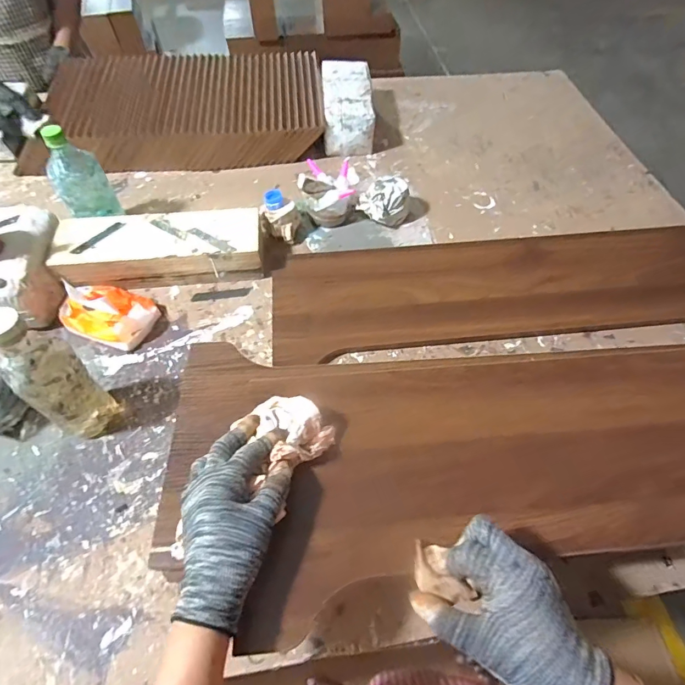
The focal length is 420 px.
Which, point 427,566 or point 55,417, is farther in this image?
point 55,417

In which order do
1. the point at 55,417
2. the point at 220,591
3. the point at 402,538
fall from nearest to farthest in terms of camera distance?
the point at 220,591 → the point at 402,538 → the point at 55,417

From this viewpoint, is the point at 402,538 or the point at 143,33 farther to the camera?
the point at 143,33

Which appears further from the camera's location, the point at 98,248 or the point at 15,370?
the point at 98,248

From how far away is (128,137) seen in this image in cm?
84.0

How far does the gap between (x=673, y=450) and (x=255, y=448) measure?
0.456 m

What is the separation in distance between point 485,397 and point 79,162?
0.730 metres

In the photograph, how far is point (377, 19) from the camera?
2.095m

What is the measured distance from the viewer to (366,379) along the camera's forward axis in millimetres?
497

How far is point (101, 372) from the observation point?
0.652m

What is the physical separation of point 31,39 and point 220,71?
17.99 inches

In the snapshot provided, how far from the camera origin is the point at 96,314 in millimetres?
653

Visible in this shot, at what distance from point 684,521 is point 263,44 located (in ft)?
7.974

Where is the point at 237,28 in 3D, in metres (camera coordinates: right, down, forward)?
(-0.585, -1.750, 2.292)

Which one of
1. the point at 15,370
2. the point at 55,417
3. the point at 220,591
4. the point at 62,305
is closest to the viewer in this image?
the point at 220,591

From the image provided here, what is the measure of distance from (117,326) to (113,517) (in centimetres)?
27.4

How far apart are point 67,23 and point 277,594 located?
4.668 ft

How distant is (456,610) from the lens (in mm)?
333

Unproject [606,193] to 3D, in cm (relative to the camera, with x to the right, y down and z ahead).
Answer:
(58.0, -32.7, 89.9)

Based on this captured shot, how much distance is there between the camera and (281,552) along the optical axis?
16.46 inches

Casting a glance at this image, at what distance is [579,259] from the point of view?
78.1cm

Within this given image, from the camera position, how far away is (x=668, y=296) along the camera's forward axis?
0.752 metres

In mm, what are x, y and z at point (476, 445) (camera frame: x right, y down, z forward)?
(153, 116, 475)
